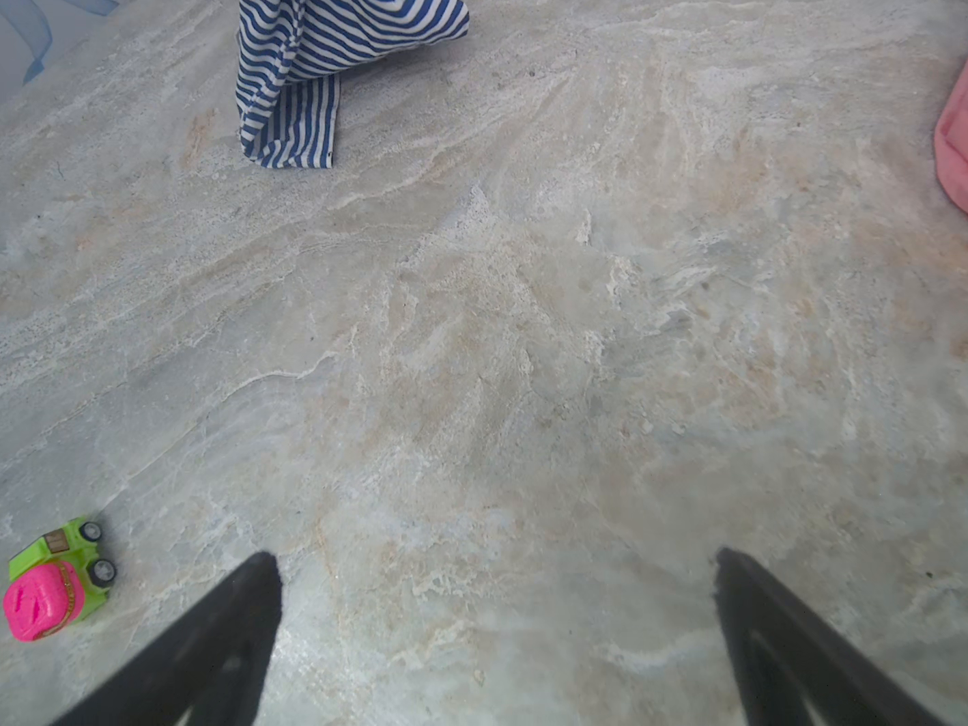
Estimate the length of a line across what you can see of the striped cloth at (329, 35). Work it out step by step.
Actual span: about 14.8 cm
Opposite edges: (238, 38), (465, 33)
Apparent span = sqrt((465 - 238)^2 + (38 - 33)^2) = 227 px
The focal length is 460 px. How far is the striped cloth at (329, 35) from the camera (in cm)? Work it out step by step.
Depth = focal length * actual span / apparent span = 460 * 14.8 / 227 = 30.0 cm
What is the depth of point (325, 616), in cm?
23.1
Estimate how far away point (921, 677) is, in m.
0.20
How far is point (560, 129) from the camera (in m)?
0.33
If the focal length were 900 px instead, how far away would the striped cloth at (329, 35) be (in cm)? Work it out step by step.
Depth = focal length * actual span / apparent span = 900 * 14.8 / 227 = 58.7 cm
